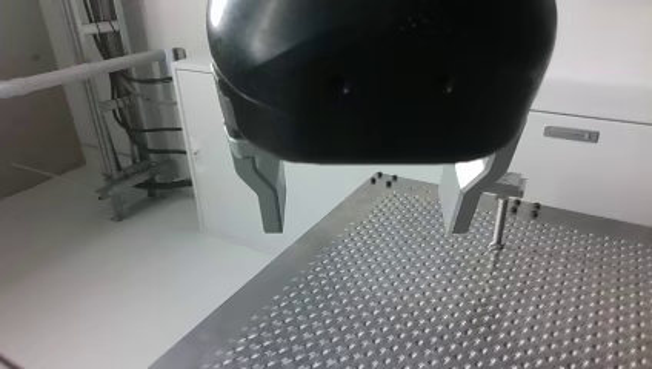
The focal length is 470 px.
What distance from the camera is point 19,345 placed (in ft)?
4.842

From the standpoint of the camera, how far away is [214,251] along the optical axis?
1.928m

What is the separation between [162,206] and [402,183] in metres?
1.737

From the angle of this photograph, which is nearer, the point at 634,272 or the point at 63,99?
the point at 634,272

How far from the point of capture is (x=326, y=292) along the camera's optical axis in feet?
1.844

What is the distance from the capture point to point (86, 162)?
107.07 inches

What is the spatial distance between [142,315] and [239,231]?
0.482 meters

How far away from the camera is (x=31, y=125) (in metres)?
2.428

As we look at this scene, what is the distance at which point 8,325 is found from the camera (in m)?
1.559

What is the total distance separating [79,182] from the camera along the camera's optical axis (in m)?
2.555

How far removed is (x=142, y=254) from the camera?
1924mm

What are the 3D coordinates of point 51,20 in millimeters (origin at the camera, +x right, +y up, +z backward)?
(-1432, 913, -2394)

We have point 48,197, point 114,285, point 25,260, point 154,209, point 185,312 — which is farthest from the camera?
point 48,197

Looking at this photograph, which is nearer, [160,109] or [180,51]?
[180,51]

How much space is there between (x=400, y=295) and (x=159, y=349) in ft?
3.719

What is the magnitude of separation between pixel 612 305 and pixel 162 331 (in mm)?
1346

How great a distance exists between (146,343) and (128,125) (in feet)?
3.480

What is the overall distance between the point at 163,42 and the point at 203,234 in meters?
0.830

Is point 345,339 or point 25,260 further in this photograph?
point 25,260

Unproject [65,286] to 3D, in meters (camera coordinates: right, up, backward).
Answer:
(-0.986, -0.325, -1.739)

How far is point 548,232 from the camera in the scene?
0.679 m

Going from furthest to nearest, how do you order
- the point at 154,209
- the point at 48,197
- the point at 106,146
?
the point at 48,197
the point at 154,209
the point at 106,146

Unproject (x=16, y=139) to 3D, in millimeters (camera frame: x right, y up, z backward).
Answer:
(-1605, 305, -2384)
